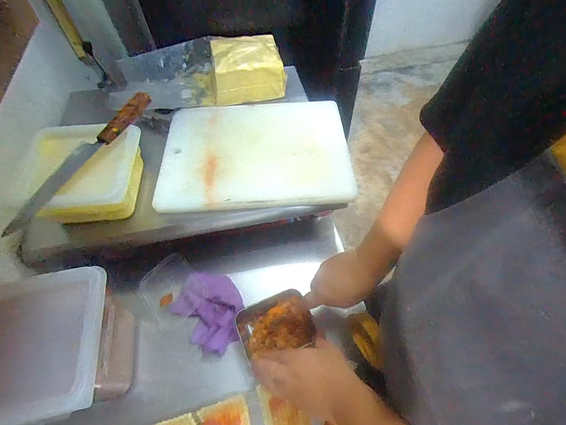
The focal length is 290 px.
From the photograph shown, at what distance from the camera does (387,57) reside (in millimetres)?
2087

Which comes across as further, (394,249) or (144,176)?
(144,176)

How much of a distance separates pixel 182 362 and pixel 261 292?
0.195 meters

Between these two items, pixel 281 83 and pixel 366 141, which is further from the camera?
pixel 366 141

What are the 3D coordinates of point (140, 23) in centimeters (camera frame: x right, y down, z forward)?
(-36.0, -47.9, 74.5)

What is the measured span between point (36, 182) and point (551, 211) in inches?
28.62

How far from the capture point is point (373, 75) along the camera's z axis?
2060mm

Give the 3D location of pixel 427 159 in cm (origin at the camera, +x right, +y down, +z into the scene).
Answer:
(19.4, -7.2, 39.5)

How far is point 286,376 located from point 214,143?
0.473 meters

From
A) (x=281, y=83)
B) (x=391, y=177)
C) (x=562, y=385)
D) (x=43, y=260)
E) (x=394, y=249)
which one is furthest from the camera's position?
(x=391, y=177)

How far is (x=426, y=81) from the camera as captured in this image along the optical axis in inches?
82.56

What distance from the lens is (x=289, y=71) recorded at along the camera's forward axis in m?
0.827

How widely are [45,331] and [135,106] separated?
397mm

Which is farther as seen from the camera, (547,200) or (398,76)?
(398,76)

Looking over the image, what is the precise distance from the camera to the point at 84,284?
1.442ft

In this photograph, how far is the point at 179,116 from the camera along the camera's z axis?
68.3 cm

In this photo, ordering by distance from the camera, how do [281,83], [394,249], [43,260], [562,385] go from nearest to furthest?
1. [562,385]
2. [394,249]
3. [43,260]
4. [281,83]

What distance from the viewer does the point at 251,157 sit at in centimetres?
62.3

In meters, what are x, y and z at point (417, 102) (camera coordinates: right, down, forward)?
(0.915, -0.747, 1.999)

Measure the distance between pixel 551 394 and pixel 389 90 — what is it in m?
2.182

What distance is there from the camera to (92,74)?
898 millimetres

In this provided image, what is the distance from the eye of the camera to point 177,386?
54.7 cm

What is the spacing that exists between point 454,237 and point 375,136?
5.588 feet
